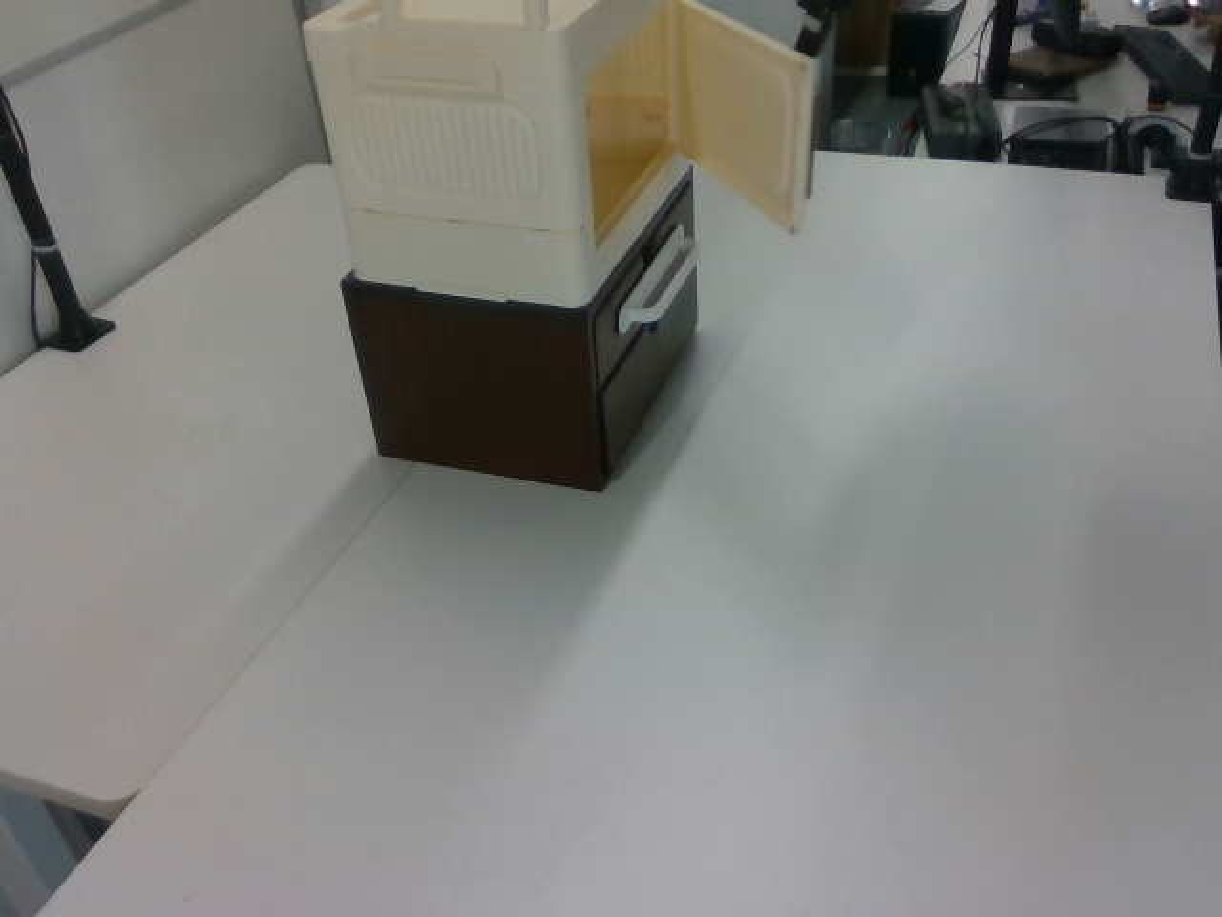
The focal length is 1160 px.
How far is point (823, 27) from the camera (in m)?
1.066
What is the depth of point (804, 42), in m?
1.077
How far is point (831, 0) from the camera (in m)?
1.043
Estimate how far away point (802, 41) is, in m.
1.078
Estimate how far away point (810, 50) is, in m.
1.082
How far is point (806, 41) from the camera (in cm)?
107.5
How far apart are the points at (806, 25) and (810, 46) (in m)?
0.019
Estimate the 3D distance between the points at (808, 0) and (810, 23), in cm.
3.1
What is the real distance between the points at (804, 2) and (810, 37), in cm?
3.6
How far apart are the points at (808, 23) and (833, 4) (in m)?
0.028
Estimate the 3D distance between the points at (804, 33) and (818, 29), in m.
0.012
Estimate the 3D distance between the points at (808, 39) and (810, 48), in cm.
1.0
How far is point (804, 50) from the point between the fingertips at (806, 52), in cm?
0.8
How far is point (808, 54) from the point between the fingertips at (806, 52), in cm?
0.9
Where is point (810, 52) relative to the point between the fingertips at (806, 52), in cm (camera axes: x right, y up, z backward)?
0.2, -0.3, 1.0
